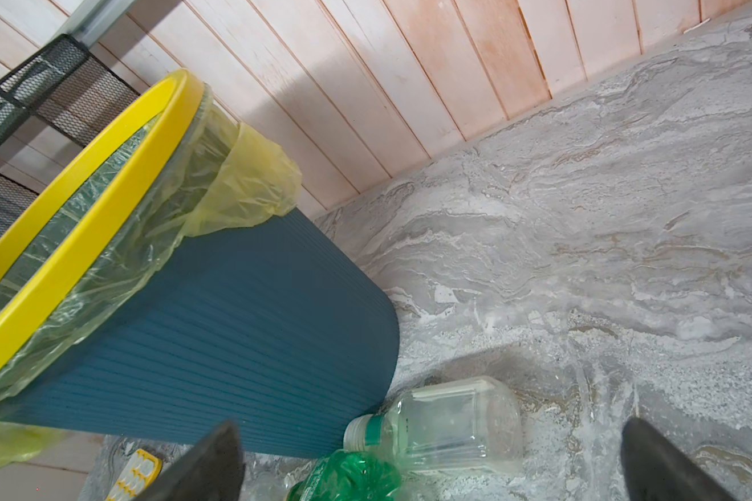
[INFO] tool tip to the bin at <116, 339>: 217 millimeters.
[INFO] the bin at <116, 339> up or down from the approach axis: Down.
